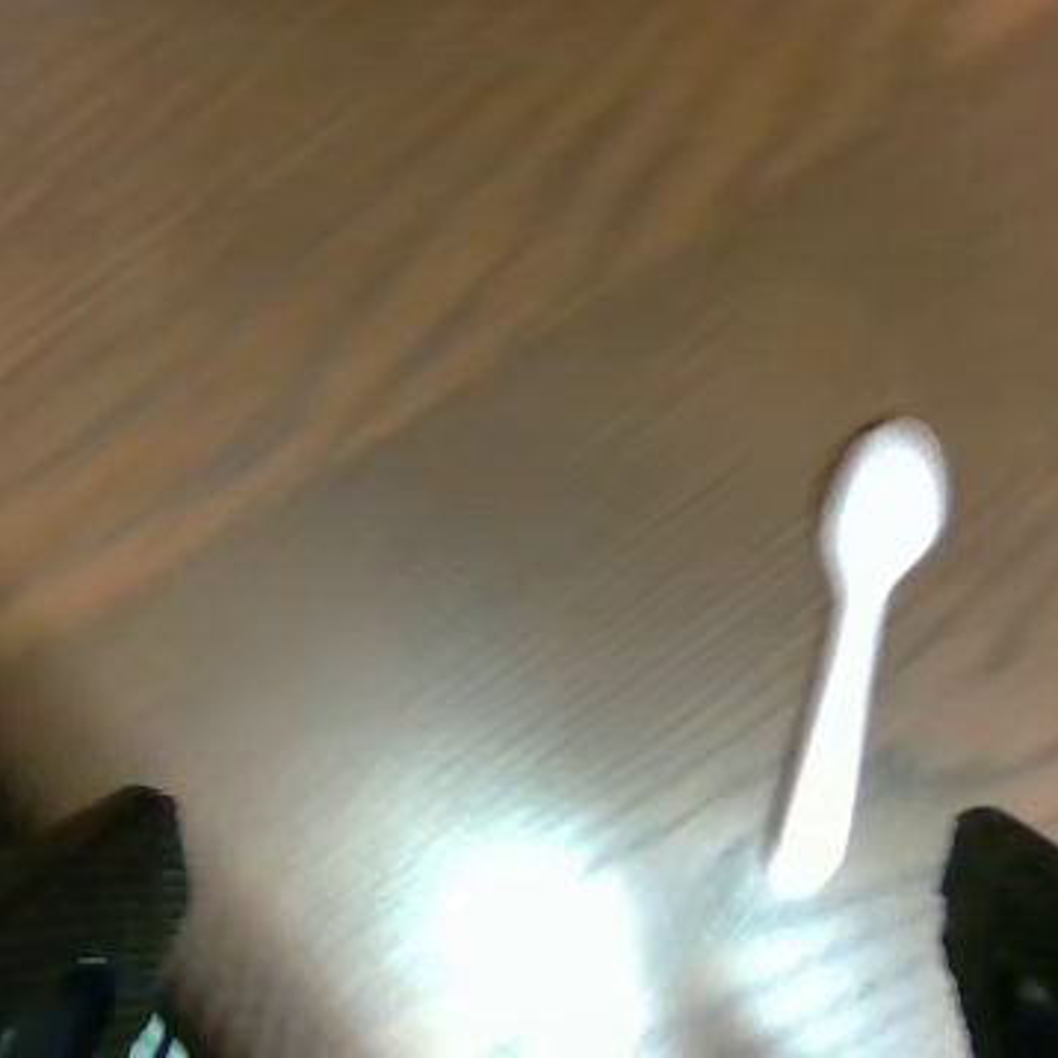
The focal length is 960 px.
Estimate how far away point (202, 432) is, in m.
0.30
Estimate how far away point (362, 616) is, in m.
0.31
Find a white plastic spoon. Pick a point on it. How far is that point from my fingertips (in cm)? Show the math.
Where the fingertips would meet: pixel (553, 874), depth ≈ 9.5 cm
White plastic spoon: pixel (882, 515), depth ≈ 31.2 cm
Ahead = object depth − fingertip depth = 31.2 − 9.5 = 21.7 cm
Right of the fingertips ≈ 10.6 cm
Down from the fingertips ≈ -3.7 cm
Distance = √(ahead² + right² + down²) = √(21.7² + 10.6² + (-3.7)²) = 24.4 cm
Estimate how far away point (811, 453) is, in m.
0.31
